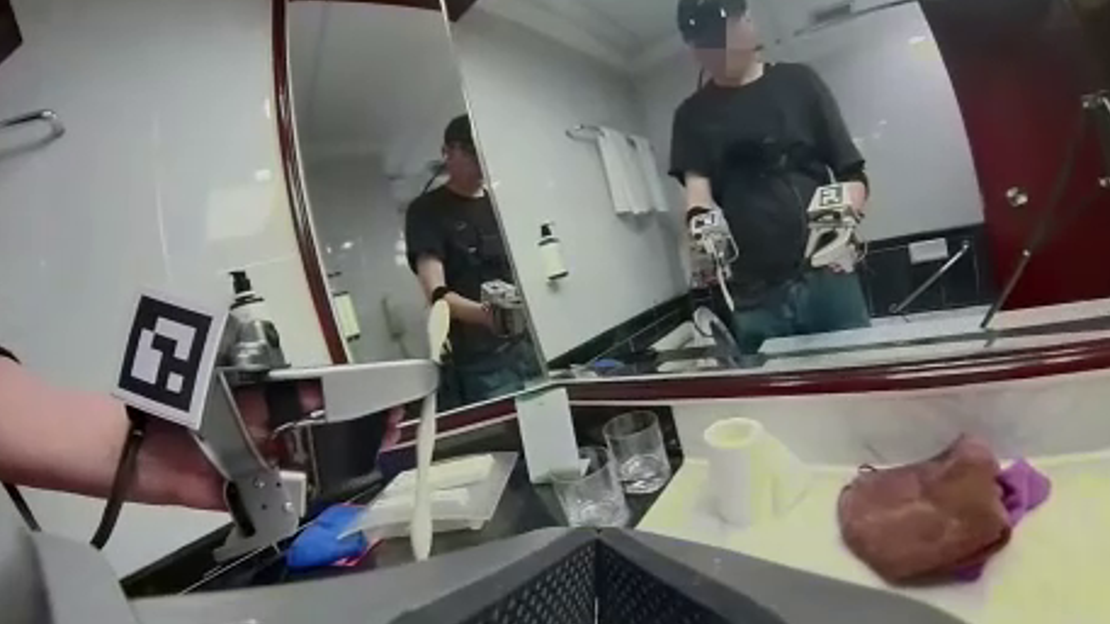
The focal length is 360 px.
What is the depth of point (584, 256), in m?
1.232
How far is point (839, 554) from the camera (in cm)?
27.5
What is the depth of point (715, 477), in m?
0.374
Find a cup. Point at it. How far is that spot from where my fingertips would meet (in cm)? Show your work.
Where the fingertips would meet: pixel (576, 513), depth ≈ 10.7 cm
Cup: pixel (591, 498), depth ≈ 39.9 cm
Ahead = object depth - fingertip depth = 39.9 - 10.7 = 29.2 cm
Right of the fingertips ≈ -0.2 cm
Down from the fingertips ≈ 12.8 cm
Straight-line distance = sqrt(ahead^2 + right^2 + down^2) = sqrt(29.2^2 + (-0.2)^2 + 12.8^2) = 31.9 cm
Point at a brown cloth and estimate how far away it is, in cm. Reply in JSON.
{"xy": [921, 520], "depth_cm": 23.5}
